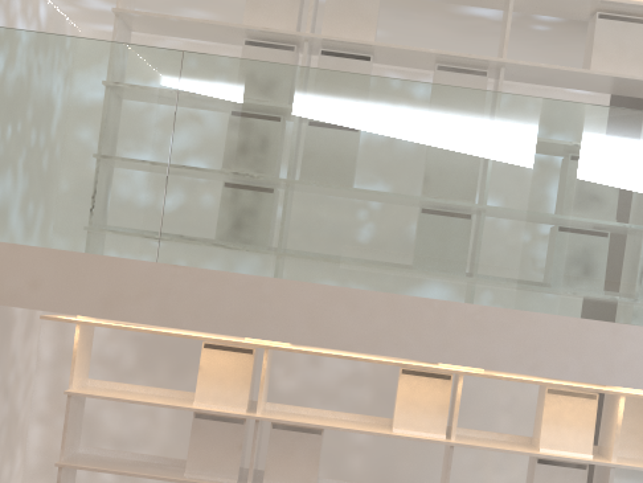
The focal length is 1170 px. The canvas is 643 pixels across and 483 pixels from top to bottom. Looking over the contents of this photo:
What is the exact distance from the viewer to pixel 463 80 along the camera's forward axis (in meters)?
5.43

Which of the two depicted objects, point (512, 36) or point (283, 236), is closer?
point (283, 236)

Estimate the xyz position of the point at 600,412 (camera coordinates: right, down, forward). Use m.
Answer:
(1.56, 0.95, 6.45)

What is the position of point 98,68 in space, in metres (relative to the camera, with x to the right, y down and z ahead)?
(-0.80, -0.62, 4.31)

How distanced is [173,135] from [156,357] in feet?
17.9

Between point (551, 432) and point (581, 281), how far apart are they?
4.40 feet

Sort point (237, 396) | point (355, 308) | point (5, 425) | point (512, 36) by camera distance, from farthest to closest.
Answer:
point (5, 425) > point (512, 36) > point (237, 396) > point (355, 308)

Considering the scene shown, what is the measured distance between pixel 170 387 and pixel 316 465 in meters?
4.30

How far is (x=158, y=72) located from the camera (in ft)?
14.1

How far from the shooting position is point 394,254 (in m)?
4.23

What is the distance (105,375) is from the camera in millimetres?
9507

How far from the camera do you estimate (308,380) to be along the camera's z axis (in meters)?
9.44

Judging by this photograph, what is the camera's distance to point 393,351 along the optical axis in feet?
13.4

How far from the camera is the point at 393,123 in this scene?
4252 mm

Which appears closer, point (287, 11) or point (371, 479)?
point (287, 11)

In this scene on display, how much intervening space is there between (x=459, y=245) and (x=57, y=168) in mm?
1475

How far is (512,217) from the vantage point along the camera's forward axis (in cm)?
422

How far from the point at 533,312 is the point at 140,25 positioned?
99.6 inches

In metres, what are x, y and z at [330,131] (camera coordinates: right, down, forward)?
(0.03, -0.39, 4.26)

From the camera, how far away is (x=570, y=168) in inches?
166

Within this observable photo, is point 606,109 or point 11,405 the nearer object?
point 606,109

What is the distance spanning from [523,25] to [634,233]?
3662 mm

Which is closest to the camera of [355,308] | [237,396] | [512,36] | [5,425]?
[355,308]
